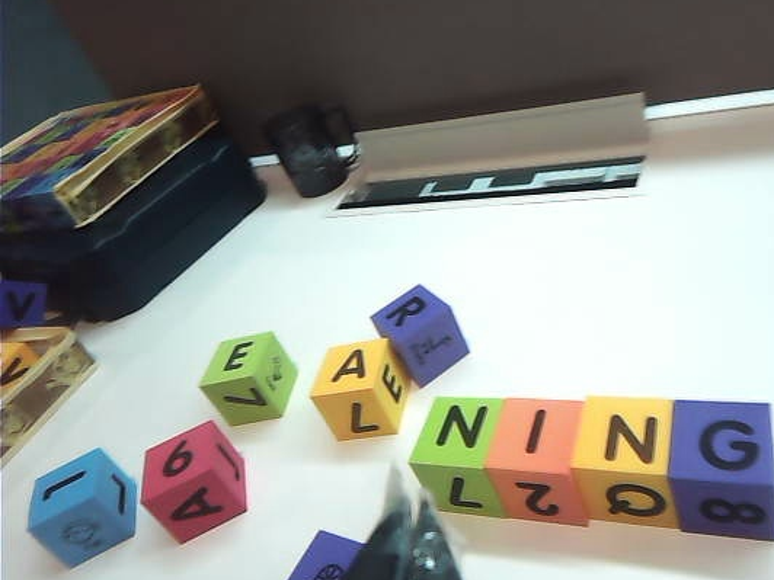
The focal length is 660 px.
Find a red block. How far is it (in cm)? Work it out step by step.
Location: (194, 480)
Opposite edges: (145, 507), (242, 458)
Apparent size = √((242 − 145)² + (507 − 458)²) = 109 px
Real size ≈ 7.7 cm
Depth = focal length × real size / apparent size = 660 × 7.7 / 109 = 46.6 cm
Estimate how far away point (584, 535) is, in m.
0.394
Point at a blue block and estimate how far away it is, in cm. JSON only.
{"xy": [82, 505], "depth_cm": 47.6}
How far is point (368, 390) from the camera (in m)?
0.479
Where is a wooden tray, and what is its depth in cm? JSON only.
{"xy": [37, 377], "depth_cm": 65.2}
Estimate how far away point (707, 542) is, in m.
0.369
